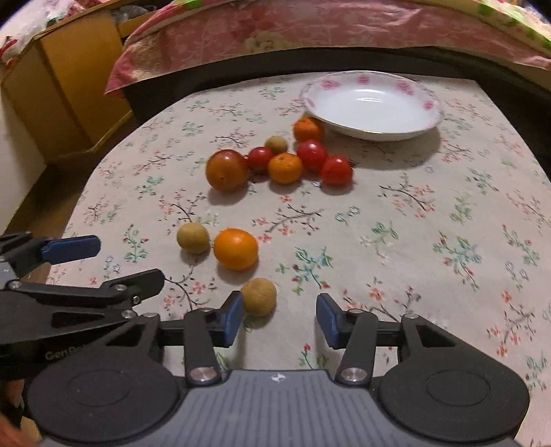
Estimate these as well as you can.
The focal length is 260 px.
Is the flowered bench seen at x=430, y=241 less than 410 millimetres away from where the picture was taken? Yes.
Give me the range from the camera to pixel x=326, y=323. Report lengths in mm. About 111 millimetres.
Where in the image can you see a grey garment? I can't find the grey garment in this picture.
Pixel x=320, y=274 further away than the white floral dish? No.
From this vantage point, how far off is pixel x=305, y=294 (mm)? About 185 millimetres.
